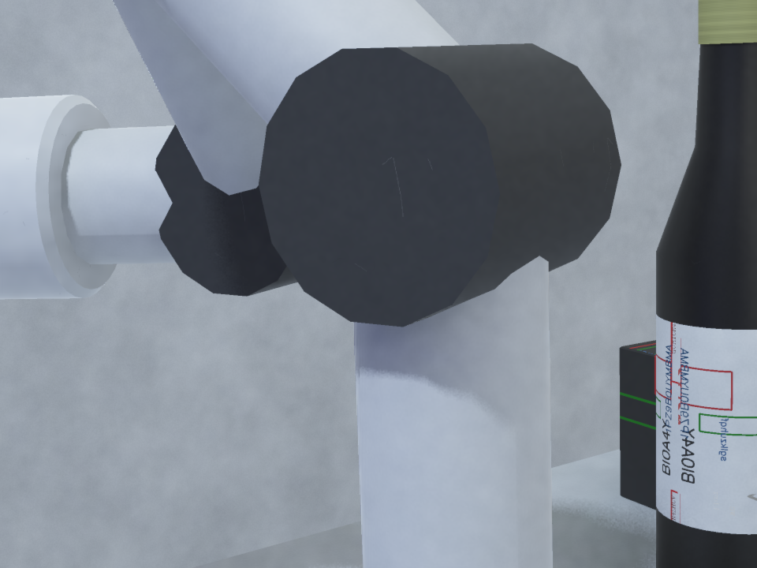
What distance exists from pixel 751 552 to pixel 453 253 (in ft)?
0.846

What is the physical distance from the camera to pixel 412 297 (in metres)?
0.284

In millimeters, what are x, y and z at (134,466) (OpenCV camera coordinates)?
(-161, 121, 882)

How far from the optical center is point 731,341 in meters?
0.470

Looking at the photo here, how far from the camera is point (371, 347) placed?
306mm

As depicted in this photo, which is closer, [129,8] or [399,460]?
[399,460]

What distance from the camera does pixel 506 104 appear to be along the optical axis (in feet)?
0.926

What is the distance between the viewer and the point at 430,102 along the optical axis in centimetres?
27.4

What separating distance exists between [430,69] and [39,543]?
65.4cm

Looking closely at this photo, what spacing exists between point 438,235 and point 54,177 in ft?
0.641

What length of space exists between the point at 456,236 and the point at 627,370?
1.218 ft

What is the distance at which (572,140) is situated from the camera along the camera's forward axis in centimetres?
30.2

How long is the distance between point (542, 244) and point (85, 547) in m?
0.640

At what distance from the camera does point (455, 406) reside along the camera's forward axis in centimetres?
29.8

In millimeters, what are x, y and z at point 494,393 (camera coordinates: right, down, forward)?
(26, 24, 299)

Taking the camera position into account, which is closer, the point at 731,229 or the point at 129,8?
the point at 129,8

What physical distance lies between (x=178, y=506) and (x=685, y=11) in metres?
0.597

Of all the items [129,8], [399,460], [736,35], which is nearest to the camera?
[399,460]

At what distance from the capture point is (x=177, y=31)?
14.32 inches

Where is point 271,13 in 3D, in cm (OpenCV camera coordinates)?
(-2.4, -6.2, 30.4)

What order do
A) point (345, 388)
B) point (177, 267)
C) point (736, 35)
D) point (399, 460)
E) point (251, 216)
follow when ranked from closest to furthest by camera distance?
point (399, 460) < point (251, 216) < point (736, 35) < point (177, 267) < point (345, 388)

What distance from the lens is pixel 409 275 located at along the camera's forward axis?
284 millimetres
